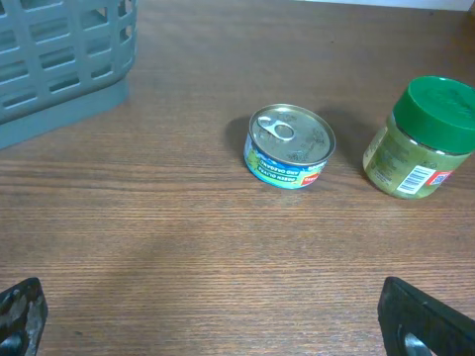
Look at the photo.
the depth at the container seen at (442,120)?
About 22.5 centimetres
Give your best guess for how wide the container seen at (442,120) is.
About 6.4 centimetres
